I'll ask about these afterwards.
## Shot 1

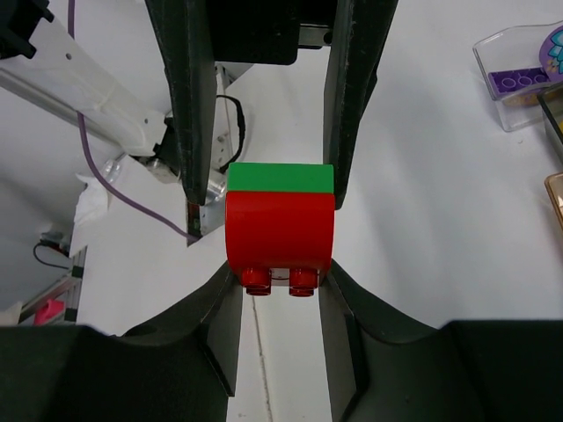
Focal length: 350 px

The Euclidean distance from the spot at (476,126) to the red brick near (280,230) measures 376 mm.
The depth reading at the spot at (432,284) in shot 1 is 357 mm.
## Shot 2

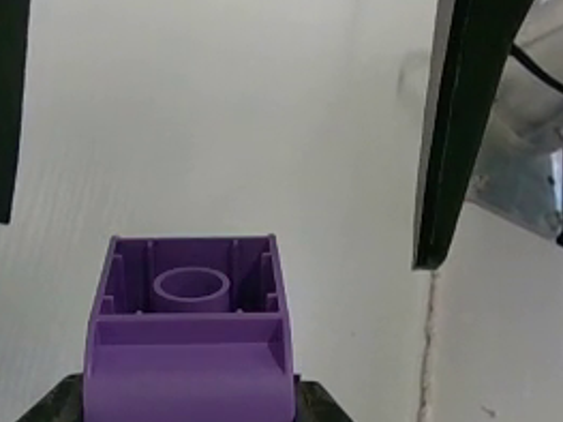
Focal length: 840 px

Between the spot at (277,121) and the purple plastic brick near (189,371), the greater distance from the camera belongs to the spot at (277,121).
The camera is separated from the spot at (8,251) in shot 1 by 1312 mm.
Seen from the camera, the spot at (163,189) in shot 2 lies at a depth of 396 mm.
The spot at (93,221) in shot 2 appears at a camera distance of 370 mm.
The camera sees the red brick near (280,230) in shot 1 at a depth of 101 mm.
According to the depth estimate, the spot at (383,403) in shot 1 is 61 mm from the camera.
